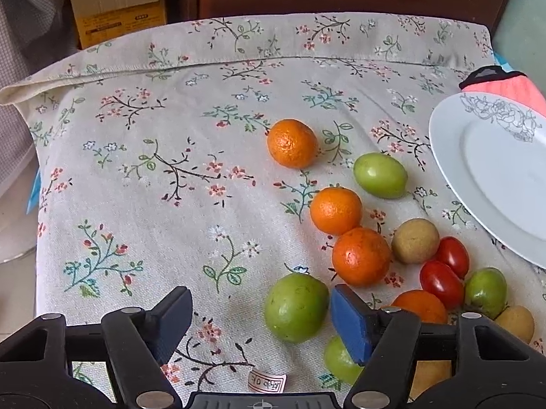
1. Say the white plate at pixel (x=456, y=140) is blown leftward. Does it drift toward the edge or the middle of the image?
the middle
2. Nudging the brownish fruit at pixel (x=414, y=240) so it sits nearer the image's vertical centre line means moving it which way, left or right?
left
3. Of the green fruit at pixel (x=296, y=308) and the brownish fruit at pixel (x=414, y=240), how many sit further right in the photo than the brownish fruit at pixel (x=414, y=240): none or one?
none
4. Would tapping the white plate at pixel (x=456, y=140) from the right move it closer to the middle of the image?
yes
